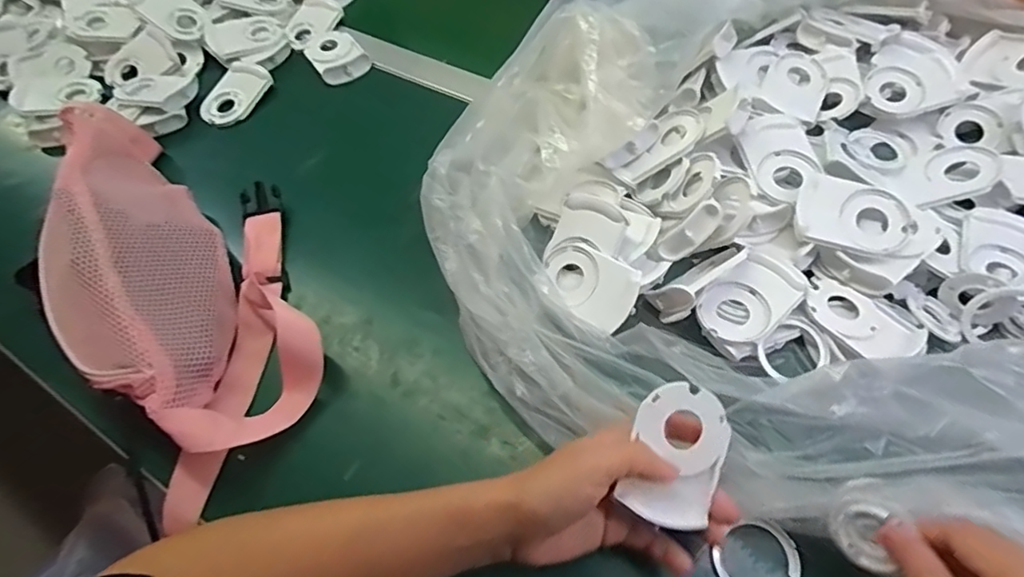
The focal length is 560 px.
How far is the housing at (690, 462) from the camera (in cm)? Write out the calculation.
Edges: (699, 388), (659, 527)
Real size ≈ 8.7 cm
Size in pixels = √((699 - 659)² + (527 - 388)²) = 145 px
Depth = focal length · real size / size in pixels = 560 · 8.7 / 145 = 33.6 cm
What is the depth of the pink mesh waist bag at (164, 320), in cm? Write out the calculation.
Edges: (70, 105), (258, 441)
Real size ≈ 31.3 cm
Size in pixels = √((258 - 70)² + (441 - 105)²) = 385 px
Depth = focal length · real size / size in pixels = 560 · 31.3 / 385 = 45.5 cm
